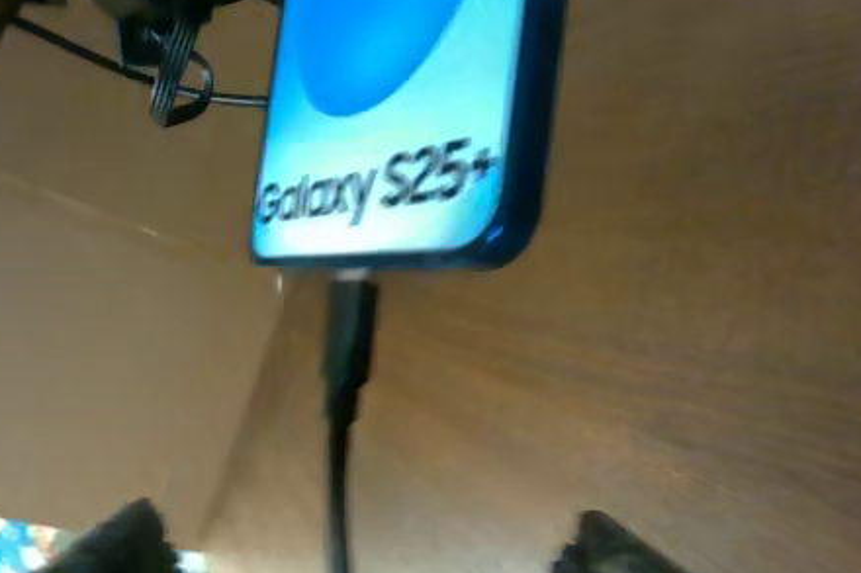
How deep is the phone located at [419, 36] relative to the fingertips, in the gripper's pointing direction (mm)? 40 millimetres.
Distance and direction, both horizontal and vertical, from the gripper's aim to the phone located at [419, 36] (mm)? Right 8 millimetres; up 68 millimetres.
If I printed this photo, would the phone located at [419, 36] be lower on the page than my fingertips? No.
